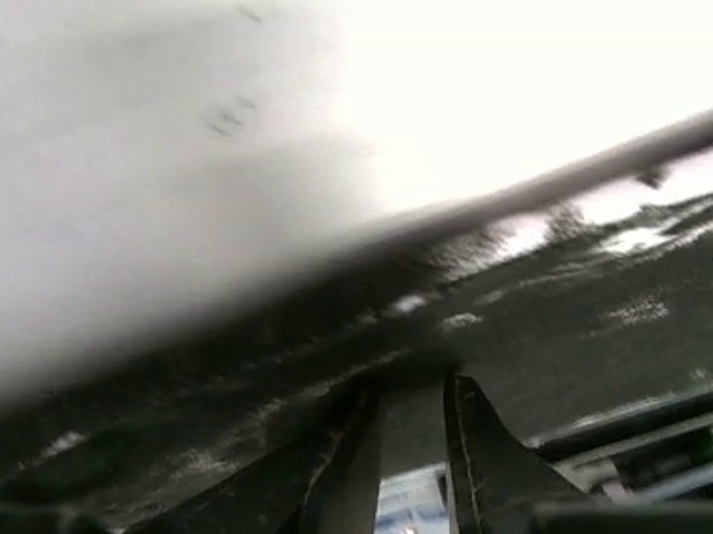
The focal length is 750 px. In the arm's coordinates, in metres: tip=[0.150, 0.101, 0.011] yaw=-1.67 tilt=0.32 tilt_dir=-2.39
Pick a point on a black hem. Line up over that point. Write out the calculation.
Black hem: at (694, 284)
Spot straight below the gripper: (406, 393)
Offset right in the image ≈ 0.054 m
Offset up in the image ≈ 0.024 m
Image right, in the arm's axes = (cos(yaw), sin(yaw)) = (cos(-1.67), sin(-1.67)) = (-0.099, -0.995)
Image up, in the arm's axes = (-sin(yaw), cos(yaw)) = (0.995, -0.099)
Move = offset right × image right + offset up × image up = 0.054 × (-0.099, -0.995) + 0.024 × (0.995, -0.099) = (0.019, -0.056) m
Target = tip + move = (0.150, 0.101) + (0.019, -0.056) = (0.169, 0.045) m
Length of the move = √(0.019² + (-0.056)²) = 0.059 m
Lined up to begin with (within 0.02 m)? 0.059 ≥ 0.02, so no
